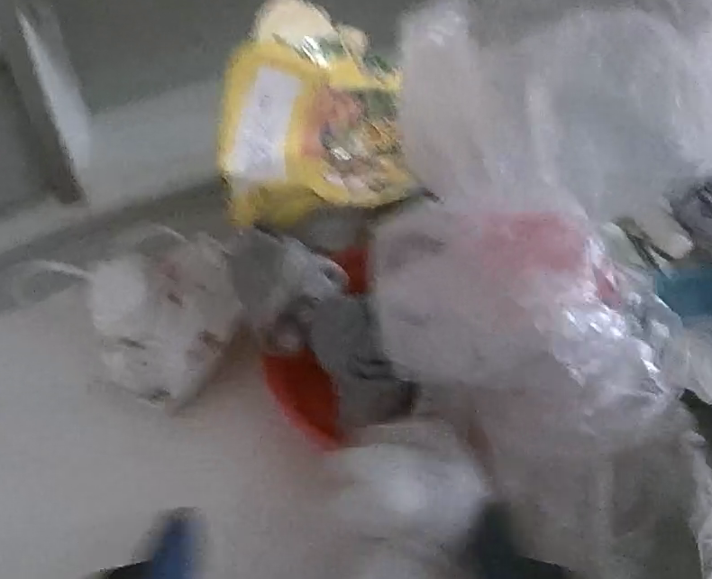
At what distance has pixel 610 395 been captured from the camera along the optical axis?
123mm

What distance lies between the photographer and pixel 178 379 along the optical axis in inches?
7.66

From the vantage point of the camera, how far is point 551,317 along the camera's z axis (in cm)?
12.0

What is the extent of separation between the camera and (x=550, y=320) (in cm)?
12.0

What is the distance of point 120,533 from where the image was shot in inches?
6.49

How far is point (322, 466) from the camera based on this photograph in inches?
7.18
